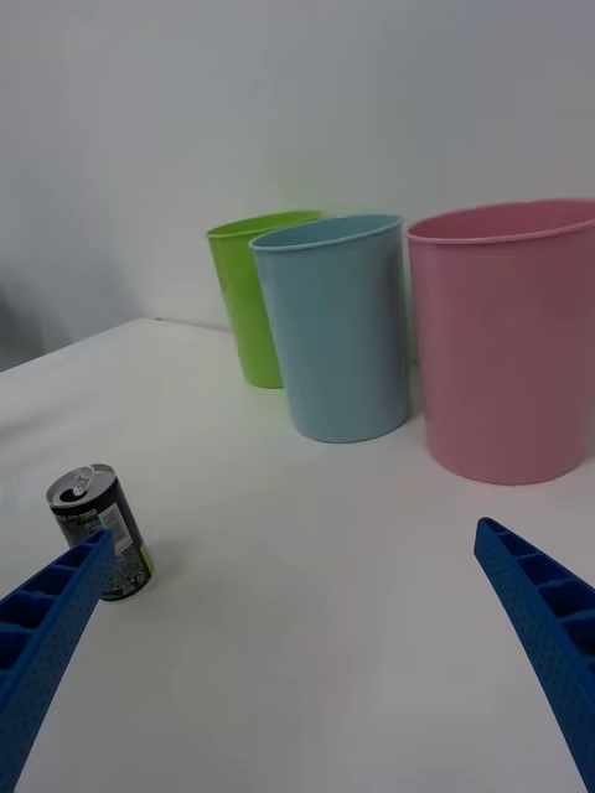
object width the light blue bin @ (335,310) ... 14.2 centimetres
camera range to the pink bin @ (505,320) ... 37.2 centimetres
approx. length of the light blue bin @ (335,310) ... 26.9 centimetres
